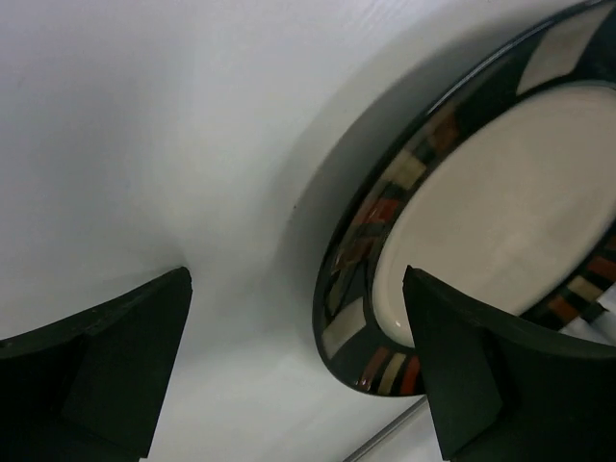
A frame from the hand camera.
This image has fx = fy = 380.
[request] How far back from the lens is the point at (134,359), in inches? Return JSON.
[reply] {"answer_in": 4.1}
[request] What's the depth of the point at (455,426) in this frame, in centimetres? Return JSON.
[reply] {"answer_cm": 9.8}
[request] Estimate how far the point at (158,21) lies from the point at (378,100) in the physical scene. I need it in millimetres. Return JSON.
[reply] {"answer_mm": 74}
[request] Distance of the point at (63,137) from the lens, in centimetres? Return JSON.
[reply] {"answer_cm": 10.4}
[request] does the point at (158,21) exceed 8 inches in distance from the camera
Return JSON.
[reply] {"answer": false}
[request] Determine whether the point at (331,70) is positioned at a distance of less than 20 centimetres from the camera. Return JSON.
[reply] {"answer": true}
